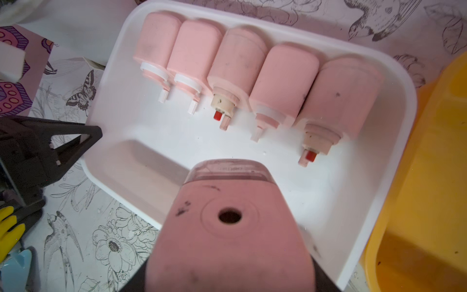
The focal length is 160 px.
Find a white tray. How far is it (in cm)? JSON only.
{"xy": [154, 141], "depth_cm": 28.7}
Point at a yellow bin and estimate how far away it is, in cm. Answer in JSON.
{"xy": [414, 259], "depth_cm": 19.1}
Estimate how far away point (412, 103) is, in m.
0.148
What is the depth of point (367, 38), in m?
0.224
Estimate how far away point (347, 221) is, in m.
0.165
